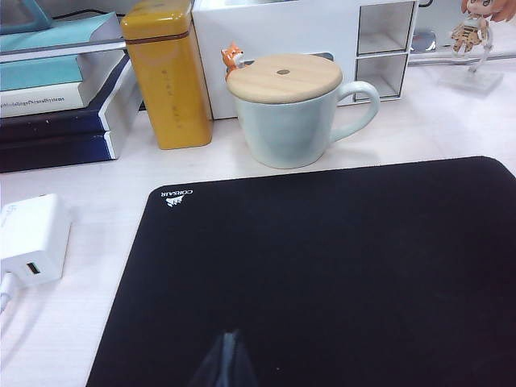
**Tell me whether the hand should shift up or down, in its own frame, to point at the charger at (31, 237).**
It's down in the gripper's frame.

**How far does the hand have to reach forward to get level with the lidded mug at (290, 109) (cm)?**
24.2 cm more.

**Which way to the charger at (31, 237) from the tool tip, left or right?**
It's left for the charger at (31, 237).

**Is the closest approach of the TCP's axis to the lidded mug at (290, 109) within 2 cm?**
No

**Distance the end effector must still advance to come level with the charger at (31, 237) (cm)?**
Roughly 15.6 cm ahead of the tips.

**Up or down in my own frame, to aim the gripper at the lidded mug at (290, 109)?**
Move the gripper down.

